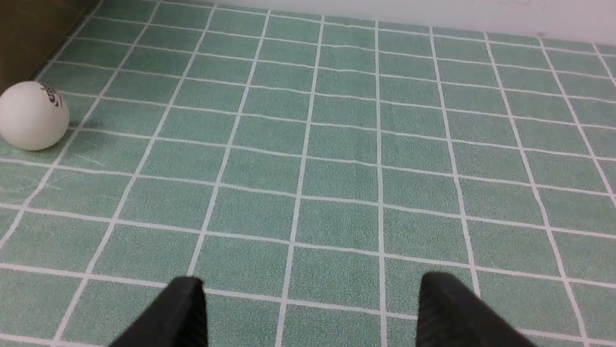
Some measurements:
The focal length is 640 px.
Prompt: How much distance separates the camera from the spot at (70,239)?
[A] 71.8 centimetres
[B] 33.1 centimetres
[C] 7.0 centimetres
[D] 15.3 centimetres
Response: B

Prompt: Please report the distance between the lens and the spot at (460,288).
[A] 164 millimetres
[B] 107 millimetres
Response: B

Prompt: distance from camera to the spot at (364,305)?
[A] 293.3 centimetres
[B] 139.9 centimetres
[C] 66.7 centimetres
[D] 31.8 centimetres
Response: D

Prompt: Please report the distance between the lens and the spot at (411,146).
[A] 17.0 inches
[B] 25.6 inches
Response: A

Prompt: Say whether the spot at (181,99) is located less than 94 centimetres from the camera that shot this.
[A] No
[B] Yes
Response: B

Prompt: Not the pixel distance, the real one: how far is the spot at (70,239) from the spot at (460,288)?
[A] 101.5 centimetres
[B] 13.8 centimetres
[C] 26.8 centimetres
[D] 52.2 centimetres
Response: C

